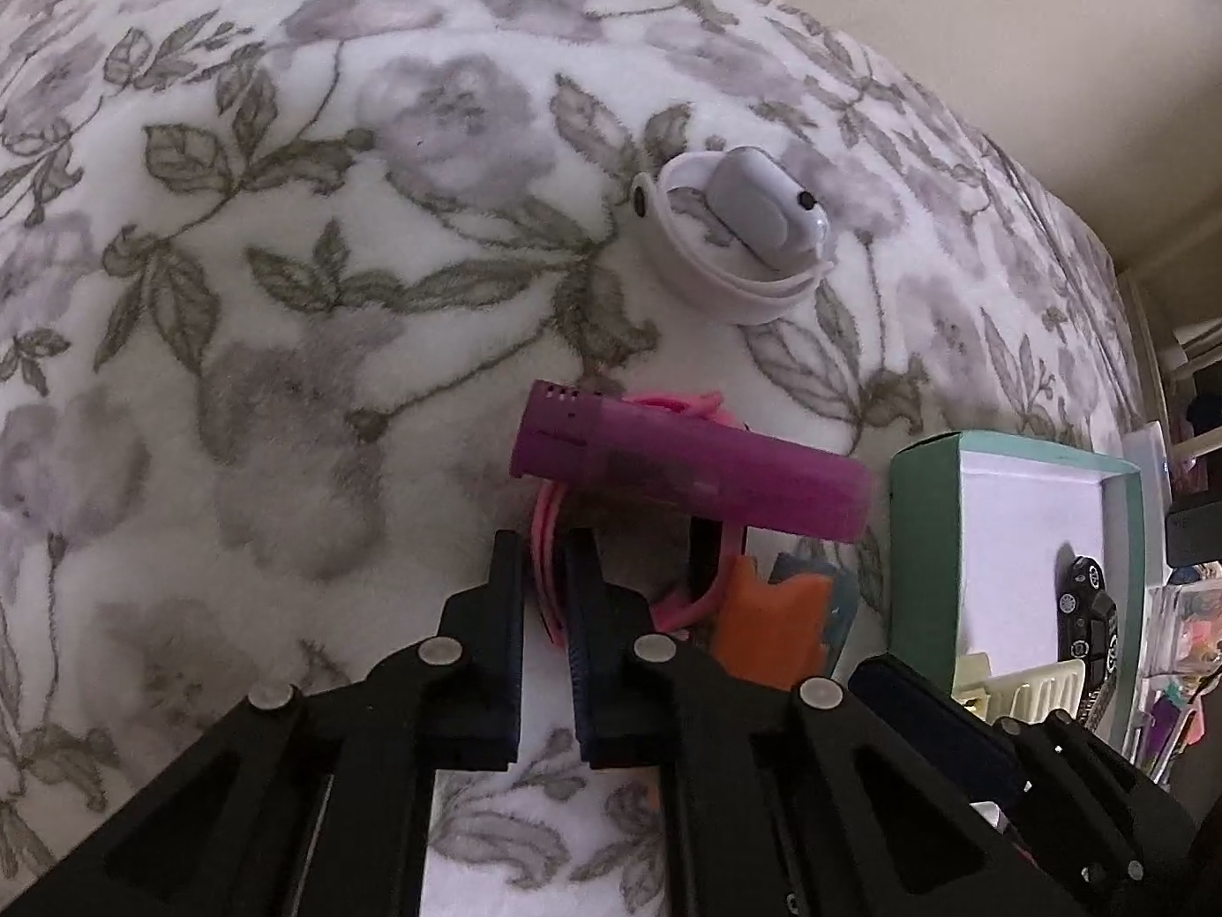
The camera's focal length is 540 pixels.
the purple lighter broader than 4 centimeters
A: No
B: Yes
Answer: A: No
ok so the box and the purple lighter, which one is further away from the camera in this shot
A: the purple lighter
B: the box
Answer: B: the box
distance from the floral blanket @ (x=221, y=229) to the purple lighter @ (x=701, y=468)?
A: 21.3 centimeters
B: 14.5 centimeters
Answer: B: 14.5 centimeters
